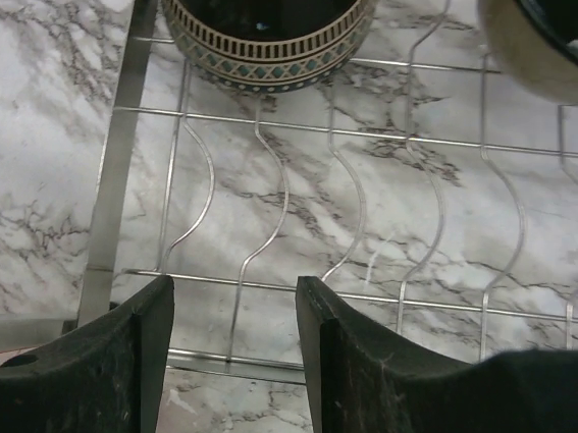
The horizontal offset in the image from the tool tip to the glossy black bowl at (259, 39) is 1.1 centimetres to the right.
